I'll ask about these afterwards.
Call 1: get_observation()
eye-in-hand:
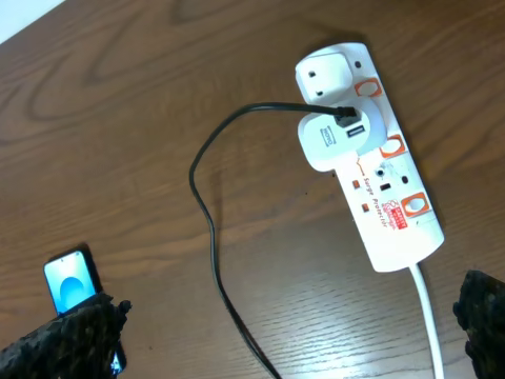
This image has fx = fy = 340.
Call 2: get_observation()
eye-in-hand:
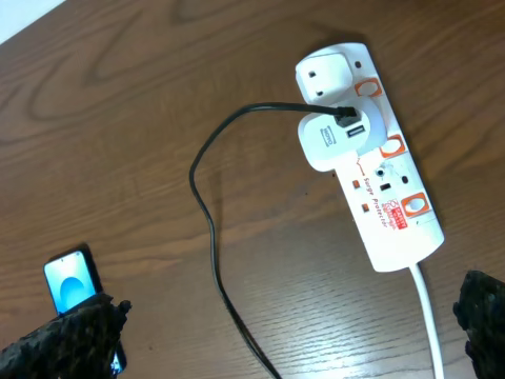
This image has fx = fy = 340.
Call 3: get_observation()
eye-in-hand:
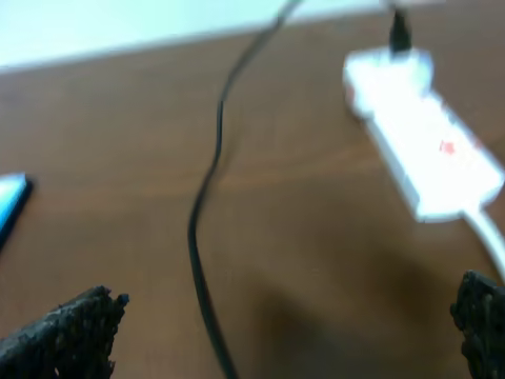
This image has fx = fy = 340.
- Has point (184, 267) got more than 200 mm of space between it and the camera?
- Yes.
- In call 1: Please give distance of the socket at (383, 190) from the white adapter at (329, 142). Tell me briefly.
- roughly 66 mm
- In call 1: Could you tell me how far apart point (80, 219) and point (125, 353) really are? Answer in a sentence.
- That's roughly 174 mm.
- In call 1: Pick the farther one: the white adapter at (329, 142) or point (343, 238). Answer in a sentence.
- It's point (343, 238).
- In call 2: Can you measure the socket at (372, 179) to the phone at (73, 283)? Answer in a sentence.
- I get 382 mm.
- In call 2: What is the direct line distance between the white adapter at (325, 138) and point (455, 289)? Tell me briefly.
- Best guess: 183 mm.
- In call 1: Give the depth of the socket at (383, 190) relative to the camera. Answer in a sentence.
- I'd say 289 mm.
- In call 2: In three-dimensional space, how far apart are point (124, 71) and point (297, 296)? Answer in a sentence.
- The distance is about 322 mm.
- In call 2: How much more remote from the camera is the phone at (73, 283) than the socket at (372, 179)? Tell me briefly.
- Looks like 147 mm.
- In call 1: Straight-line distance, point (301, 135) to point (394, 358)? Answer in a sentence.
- They're about 229 mm apart.
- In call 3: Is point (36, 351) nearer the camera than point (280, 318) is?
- Yes.
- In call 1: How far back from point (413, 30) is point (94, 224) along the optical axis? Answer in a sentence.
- It's 135 mm deeper.
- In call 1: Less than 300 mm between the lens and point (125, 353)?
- No.
